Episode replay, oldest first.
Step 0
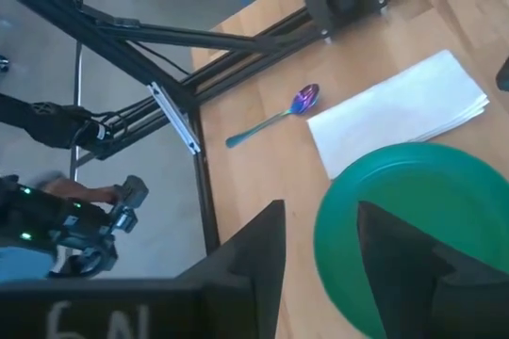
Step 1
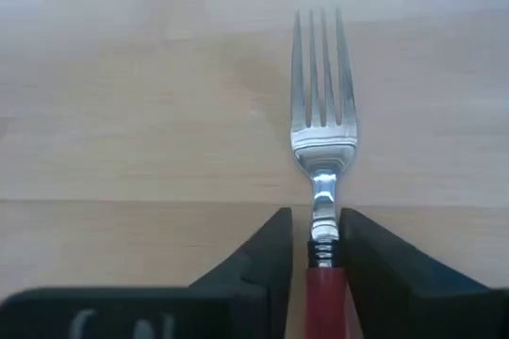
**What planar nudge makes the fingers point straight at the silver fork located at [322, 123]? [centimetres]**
0.1 cm right, 3.1 cm up

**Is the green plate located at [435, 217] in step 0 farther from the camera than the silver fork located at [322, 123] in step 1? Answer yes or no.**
Yes

